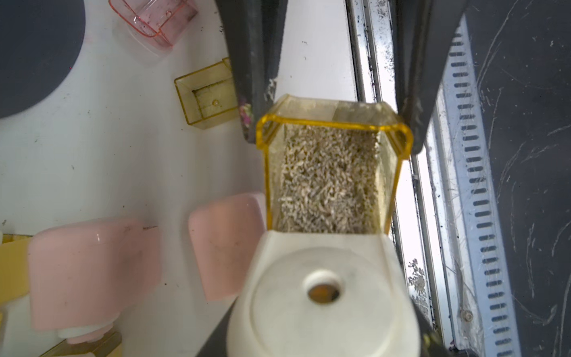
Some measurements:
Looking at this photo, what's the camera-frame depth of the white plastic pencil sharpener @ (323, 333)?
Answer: around 2.2 inches
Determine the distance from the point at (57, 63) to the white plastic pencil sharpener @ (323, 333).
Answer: around 13.4 inches
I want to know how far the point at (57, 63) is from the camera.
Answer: around 11.1 inches
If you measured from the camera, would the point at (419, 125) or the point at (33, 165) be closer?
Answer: the point at (419, 125)
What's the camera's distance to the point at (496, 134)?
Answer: around 10.3 inches
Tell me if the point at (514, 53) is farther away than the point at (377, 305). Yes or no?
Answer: yes
